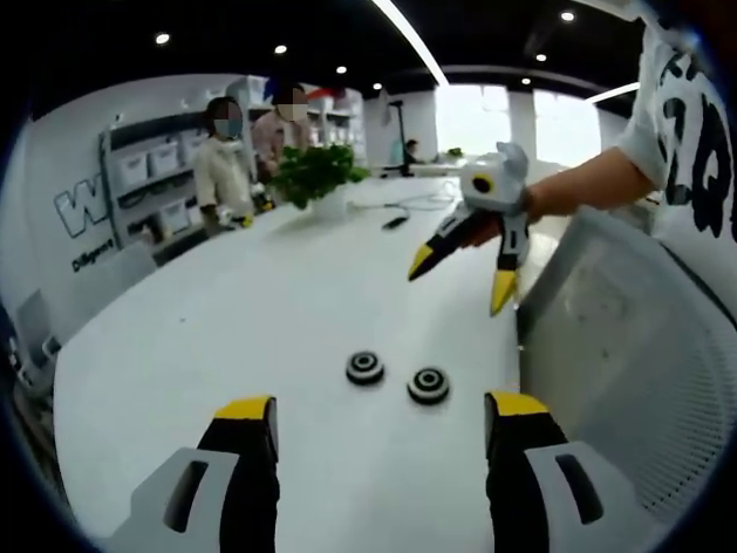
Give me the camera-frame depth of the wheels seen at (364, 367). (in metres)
approx. 0.26 meters

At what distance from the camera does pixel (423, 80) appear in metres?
approx. 3.93 meters

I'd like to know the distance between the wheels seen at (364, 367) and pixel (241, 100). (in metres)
approx. 3.01 meters

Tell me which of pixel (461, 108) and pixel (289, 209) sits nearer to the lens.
pixel (289, 209)

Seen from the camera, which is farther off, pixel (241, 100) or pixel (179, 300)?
pixel (241, 100)

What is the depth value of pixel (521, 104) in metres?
approx. 3.36 meters

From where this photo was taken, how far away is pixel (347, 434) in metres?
approx. 0.21 meters

